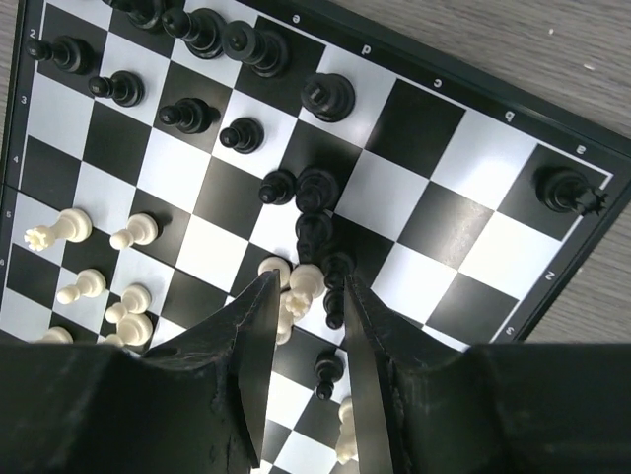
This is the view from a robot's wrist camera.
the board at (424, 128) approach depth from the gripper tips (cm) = 5.5
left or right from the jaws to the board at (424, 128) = right
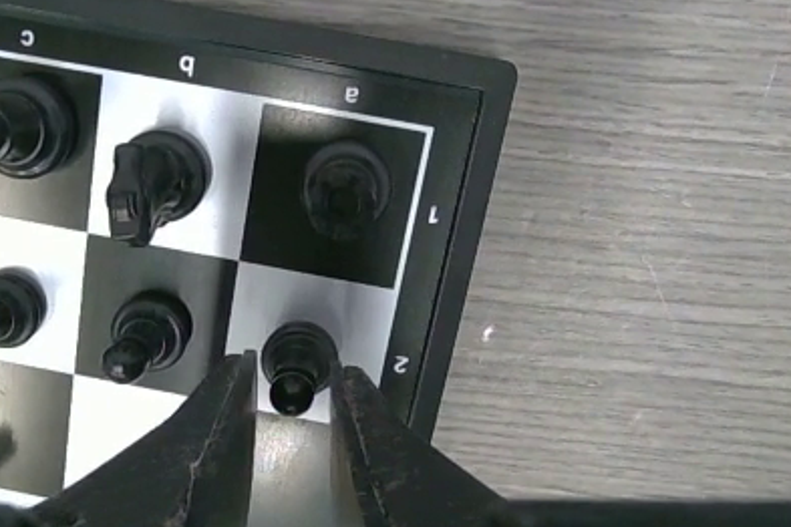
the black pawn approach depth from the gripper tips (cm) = 0.8
